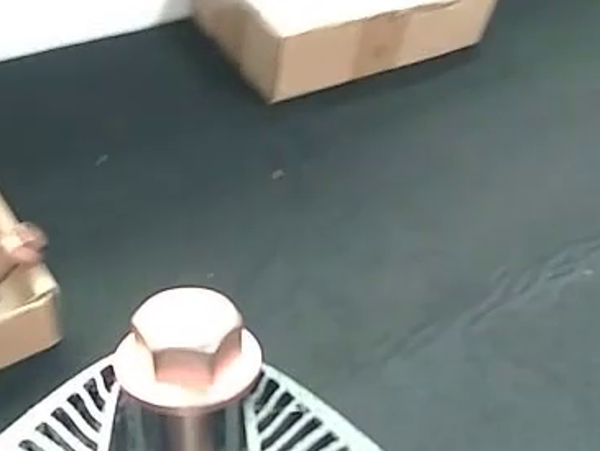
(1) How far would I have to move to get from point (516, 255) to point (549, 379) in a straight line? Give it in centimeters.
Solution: 8.0
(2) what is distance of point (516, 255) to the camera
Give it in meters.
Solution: 0.425
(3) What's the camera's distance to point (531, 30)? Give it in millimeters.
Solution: 597
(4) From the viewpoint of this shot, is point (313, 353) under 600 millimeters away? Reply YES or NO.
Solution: YES
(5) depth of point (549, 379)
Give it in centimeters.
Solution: 37.0
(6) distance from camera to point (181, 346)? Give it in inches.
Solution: 3.8
